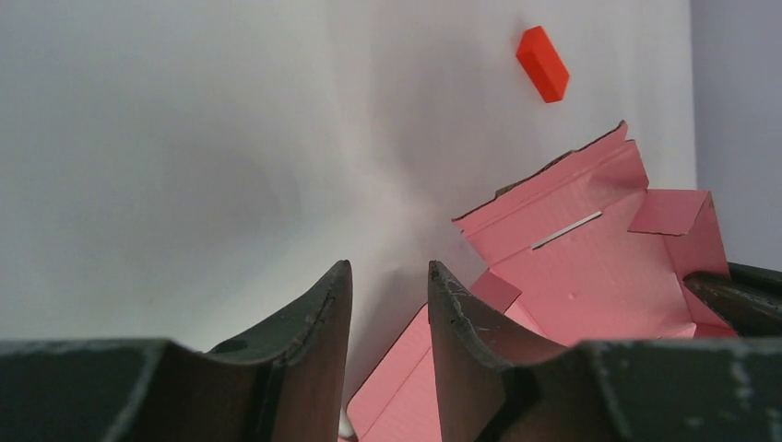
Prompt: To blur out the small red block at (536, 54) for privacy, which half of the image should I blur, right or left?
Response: right

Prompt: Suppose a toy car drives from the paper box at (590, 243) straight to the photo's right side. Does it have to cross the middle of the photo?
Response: no

